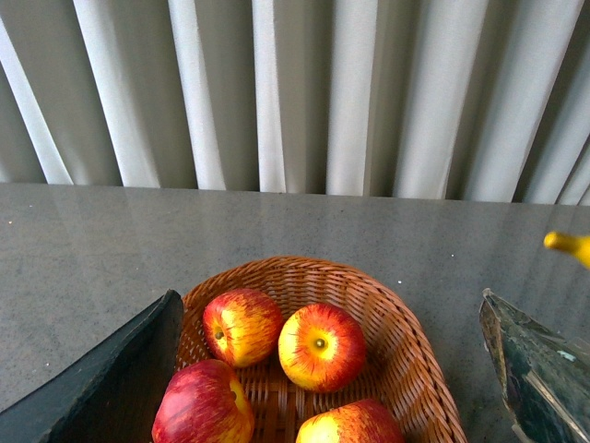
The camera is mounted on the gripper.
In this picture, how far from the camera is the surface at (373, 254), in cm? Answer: 53.3 centimeters
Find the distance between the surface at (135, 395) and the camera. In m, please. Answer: 0.076 meters
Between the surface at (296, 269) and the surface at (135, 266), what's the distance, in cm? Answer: 25.0 centimeters
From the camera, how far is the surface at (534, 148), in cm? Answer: 63.6 centimeters
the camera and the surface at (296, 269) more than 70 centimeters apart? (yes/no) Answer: no
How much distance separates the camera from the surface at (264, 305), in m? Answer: 0.323 meters
